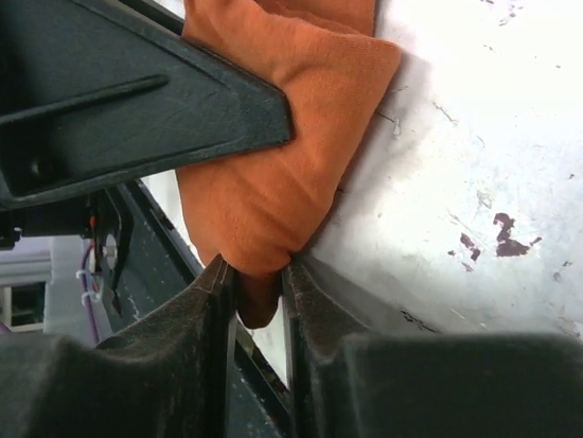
Prompt: Who is nearer to the camera, pixel column 252, row 418 or pixel column 11, row 79?
Response: Pixel column 11, row 79.

Prompt: What distance is pixel column 170, row 125 from the camera at? Roughly is fine.
Response: 114 mm.

Prompt: Estimate the camera's range to pixel column 40, row 2. Roughly is fine.
Response: 103 mm.

Prompt: Pixel column 170, row 125 and pixel column 40, row 2: distance? Roughly is fine.
Response: 44 mm.

Prompt: I'd like to know how much farther pixel column 272, row 172 is than pixel column 488, row 197 from where the camera is. Roughly is fine.
Response: 26 mm.

Prompt: depth of pixel column 60, row 107
Roughly is fine.
Response: 110 mm.

Prompt: What's the straight distance from pixel column 11, row 79 over to pixel column 488, row 197? Roughly is fine.
Response: 127 mm.

Prompt: What distance separates pixel column 272, row 172 from pixel column 252, row 418? Roughly is fine.
Response: 118 mm.

